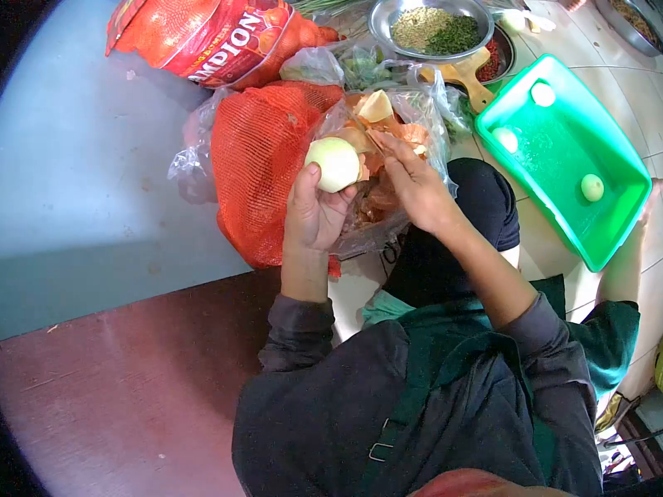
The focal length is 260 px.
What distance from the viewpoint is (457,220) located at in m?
0.248

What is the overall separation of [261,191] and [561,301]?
2.170ft

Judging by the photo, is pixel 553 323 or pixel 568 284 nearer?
pixel 553 323

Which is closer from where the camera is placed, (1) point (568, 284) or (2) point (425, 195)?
(2) point (425, 195)

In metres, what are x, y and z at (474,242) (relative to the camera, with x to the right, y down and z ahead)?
(0.151, -0.007, 0.241)

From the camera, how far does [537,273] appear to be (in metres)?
0.420

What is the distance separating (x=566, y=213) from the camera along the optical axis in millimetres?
379

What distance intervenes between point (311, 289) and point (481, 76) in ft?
1.977

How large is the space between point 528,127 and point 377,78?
36.1 centimetres

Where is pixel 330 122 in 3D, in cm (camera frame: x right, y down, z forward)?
(-0.7, -20.3, 37.5)

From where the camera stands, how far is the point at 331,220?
31.0 cm

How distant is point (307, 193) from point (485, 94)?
1.407 feet

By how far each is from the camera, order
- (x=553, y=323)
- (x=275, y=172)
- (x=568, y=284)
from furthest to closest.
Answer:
(x=568, y=284) > (x=275, y=172) > (x=553, y=323)

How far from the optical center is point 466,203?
381 millimetres

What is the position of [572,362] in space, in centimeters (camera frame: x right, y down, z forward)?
(25.9, 12.5, 16.1)

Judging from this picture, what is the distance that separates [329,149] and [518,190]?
0.433 m

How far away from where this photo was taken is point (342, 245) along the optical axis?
429 mm

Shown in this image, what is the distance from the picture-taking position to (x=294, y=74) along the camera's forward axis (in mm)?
436

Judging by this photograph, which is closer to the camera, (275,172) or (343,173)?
(343,173)

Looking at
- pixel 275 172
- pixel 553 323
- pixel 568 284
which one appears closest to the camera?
pixel 553 323

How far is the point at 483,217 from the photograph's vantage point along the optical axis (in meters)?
0.360

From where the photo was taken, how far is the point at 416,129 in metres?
0.304

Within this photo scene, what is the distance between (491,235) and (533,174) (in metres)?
0.235
